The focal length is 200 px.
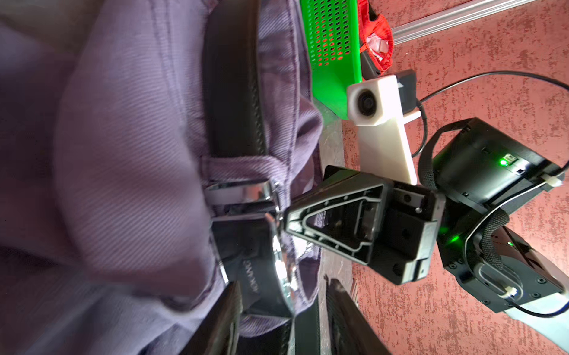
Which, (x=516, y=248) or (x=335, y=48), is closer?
(x=516, y=248)

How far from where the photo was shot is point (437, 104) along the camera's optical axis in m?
0.586

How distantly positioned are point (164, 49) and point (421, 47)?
0.750 metres

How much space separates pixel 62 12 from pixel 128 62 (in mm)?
39

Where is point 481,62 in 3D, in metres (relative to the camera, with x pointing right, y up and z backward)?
(0.525, 0.289, -0.537)

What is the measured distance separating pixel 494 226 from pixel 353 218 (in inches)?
6.03

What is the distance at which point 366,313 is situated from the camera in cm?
72.0

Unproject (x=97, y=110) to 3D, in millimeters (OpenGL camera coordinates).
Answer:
(-67, 22, -72)

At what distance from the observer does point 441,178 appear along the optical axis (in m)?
0.204

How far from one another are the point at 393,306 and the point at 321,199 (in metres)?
0.737

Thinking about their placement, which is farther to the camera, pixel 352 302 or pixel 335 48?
pixel 335 48

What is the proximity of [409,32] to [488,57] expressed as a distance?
206 mm

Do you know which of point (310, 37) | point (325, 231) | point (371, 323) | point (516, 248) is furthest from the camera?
point (371, 323)

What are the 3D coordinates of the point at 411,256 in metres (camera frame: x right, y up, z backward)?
(0.096, -0.056, -0.153)

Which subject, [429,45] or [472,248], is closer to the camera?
[472,248]

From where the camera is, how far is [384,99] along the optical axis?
16.1 cm

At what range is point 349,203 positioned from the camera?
176 mm

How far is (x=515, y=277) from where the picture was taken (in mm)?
194

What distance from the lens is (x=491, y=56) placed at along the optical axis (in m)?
0.526

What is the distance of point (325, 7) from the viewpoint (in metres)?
0.335

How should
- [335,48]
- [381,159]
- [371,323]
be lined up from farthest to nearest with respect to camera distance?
[371,323] > [335,48] > [381,159]

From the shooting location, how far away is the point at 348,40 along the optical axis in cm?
31.0

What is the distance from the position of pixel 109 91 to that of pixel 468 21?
0.816 meters
